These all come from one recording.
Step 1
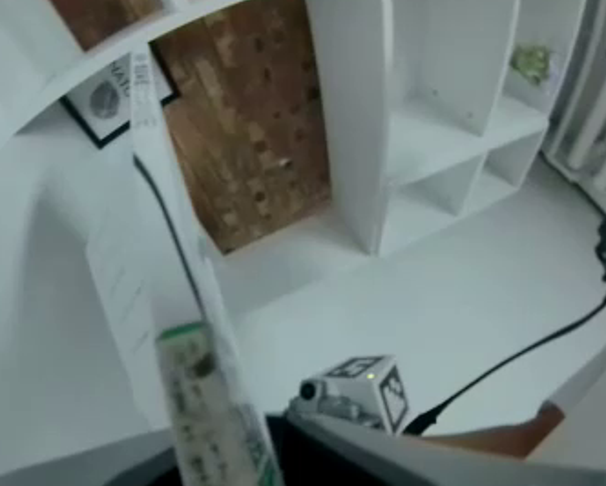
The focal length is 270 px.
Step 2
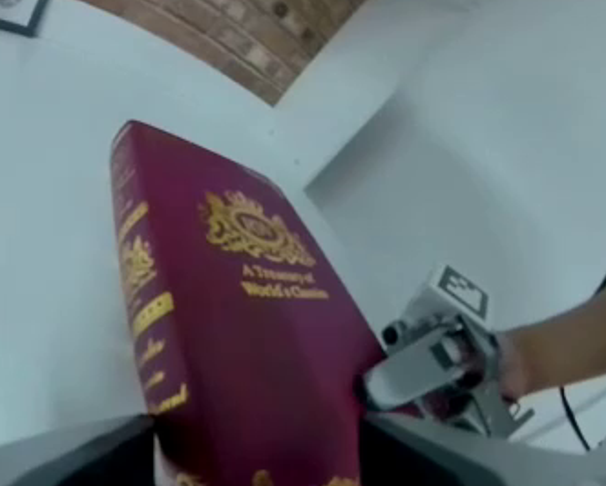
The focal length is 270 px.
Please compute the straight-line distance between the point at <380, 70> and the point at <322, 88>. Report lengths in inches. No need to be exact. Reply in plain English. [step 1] The direct distance between the point at <380, 70> and the point at <322, 88> works out to 10 inches.
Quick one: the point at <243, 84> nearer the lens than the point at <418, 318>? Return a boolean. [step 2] false
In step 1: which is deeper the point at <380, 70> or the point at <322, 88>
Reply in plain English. Of the pair the point at <380, 70> and the point at <322, 88>, the one farther out is the point at <322, 88>.
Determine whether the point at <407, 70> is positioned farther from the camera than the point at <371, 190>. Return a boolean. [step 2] false
